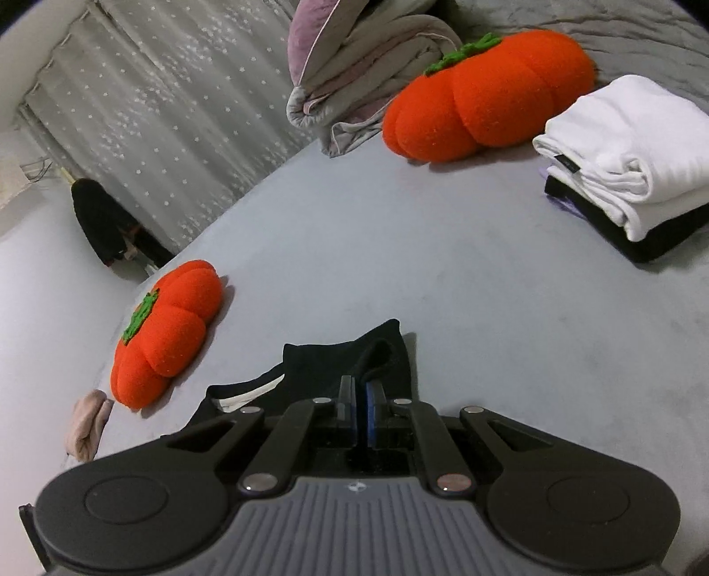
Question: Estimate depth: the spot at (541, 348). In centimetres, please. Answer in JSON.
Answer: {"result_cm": 20.9}

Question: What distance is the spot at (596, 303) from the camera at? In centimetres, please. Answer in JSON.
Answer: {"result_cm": 19.8}

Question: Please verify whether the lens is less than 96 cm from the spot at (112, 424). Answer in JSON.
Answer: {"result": true}

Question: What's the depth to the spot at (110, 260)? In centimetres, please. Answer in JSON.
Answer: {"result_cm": 209.9}

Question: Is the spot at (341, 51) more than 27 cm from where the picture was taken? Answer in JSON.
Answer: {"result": true}

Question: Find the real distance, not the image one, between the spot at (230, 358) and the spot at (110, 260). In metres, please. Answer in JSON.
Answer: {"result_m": 2.456}

